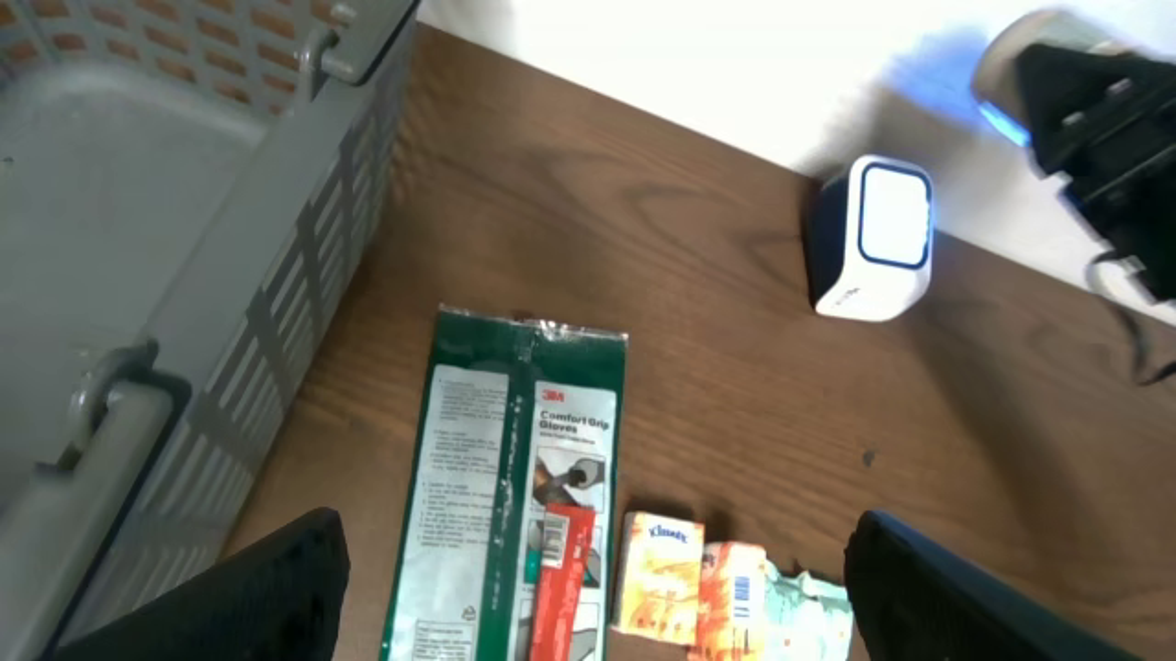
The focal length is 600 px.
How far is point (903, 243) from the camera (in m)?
0.499
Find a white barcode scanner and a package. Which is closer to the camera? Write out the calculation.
White barcode scanner: at (871, 219), depth ≈ 49.0 cm
Package: at (524, 382), depth ≈ 42.3 cm
Comparison: 42.3 < 49.0
Closer to the camera: package
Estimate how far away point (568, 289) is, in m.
0.469
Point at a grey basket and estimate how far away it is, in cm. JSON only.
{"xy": [203, 111], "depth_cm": 41.0}
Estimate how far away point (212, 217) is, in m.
0.392
